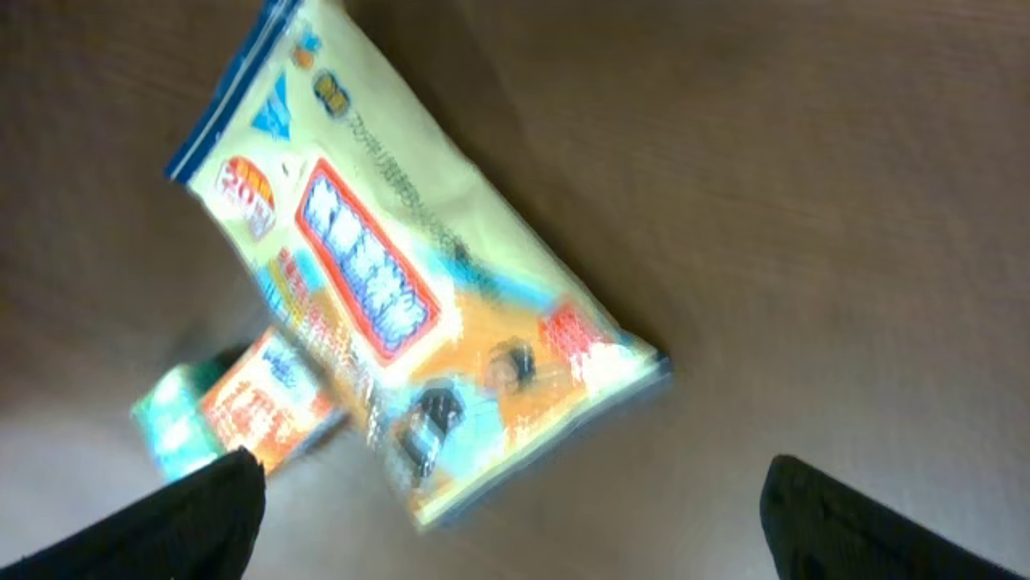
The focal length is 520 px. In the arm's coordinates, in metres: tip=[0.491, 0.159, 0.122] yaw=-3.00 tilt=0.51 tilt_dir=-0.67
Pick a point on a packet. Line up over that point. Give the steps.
Packet: at (467, 343)
Where the gripper would land: (614, 365)
Gap right in the picture ≈ -0.056 m
Gap up in the picture ≈ 0.005 m
Picture right, in the arm's axes = (cos(yaw), sin(yaw)) = (cos(-3.00), sin(-3.00)) = (-0.990, -0.141)
Picture up, in the arm's axes = (-sin(yaw), cos(yaw)) = (0.141, -0.990)
Move = gap right × picture right + gap up × picture up = -0.056 × (-0.990, -0.141) + 0.005 × (0.141, -0.990) = (0.056, 0.003) m
Goal = tip + move = (0.491, 0.159) + (0.056, 0.003) = (0.547, 0.162) m
Length of the move = √(0.056² + 0.003²) = 0.056 m
Lined up before moving (within 0.02 m)? 0.056 ≥ 0.02, so no
